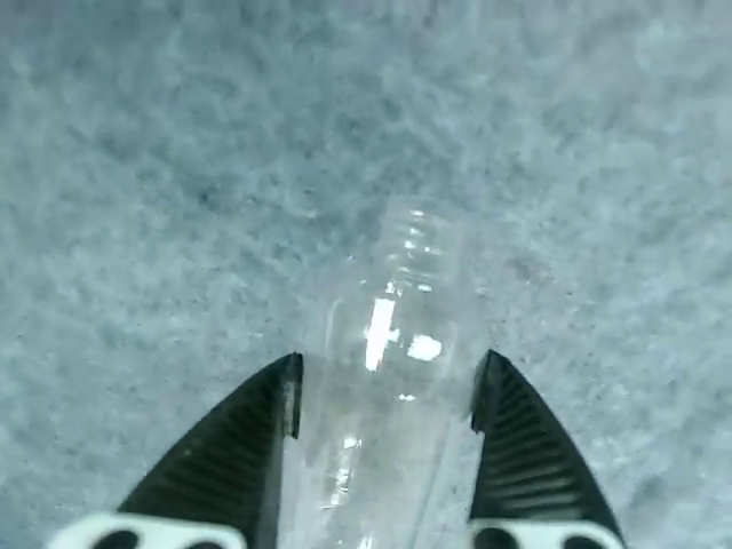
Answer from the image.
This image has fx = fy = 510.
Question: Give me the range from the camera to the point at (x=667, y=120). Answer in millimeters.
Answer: 113 millimeters

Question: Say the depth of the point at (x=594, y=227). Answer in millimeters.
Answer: 124 millimeters

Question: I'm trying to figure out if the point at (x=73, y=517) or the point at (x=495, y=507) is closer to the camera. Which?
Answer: the point at (x=495, y=507)

